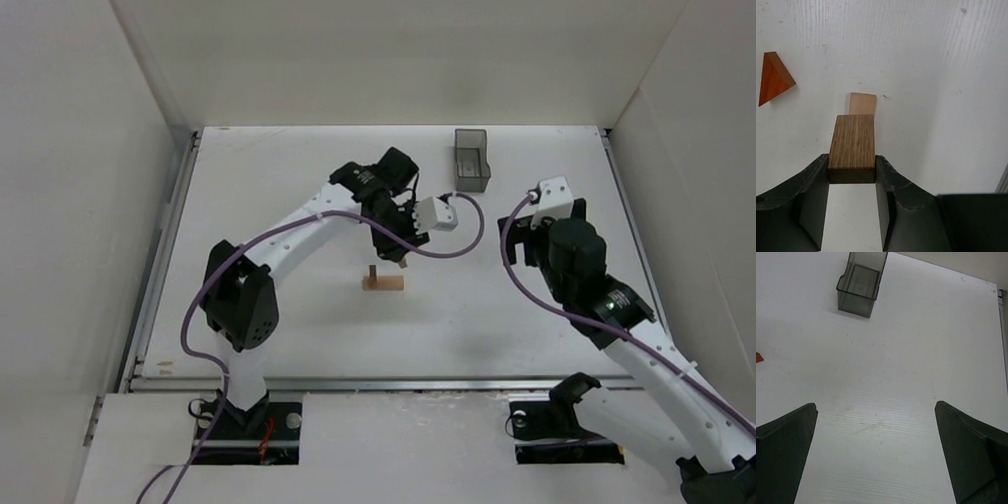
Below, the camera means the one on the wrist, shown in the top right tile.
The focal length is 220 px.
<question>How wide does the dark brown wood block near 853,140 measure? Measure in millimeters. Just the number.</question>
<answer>29</answer>
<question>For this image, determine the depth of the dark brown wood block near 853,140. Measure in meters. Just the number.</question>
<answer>0.148</answer>
